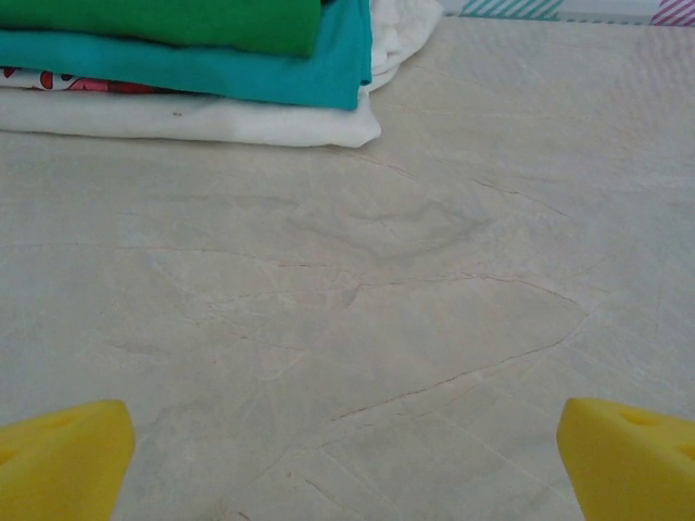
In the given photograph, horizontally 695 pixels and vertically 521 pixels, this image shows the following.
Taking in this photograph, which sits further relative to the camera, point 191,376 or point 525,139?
point 525,139

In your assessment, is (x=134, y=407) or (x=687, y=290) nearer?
(x=134, y=407)

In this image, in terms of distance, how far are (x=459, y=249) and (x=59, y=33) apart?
229 millimetres

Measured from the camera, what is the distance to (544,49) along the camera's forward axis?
32.9 centimetres

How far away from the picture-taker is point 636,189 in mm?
232

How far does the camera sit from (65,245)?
0.193 meters

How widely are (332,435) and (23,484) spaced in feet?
0.322

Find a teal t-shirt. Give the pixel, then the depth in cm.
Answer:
(217, 67), 21.6 cm

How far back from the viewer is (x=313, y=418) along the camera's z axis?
150mm

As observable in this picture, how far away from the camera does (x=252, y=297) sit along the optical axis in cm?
18.0

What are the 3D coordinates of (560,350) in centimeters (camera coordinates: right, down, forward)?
(8.8, 3.5, 17.0)

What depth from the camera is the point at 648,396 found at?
0.523 feet

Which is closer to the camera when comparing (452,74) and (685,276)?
(685,276)

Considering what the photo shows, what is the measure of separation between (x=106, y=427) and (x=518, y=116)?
275 millimetres

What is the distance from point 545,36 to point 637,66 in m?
0.072

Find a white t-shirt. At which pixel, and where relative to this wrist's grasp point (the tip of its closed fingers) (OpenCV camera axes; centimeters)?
(217, 122), offset (-6.8, -11.1, 13.7)

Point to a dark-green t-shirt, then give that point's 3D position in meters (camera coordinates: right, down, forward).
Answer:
[163,20], at (-0.088, -0.120, 0.209)

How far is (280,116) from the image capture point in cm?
22.9

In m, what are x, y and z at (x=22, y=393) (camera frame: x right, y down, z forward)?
(-0.115, 0.047, 0.151)

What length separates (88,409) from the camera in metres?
0.083
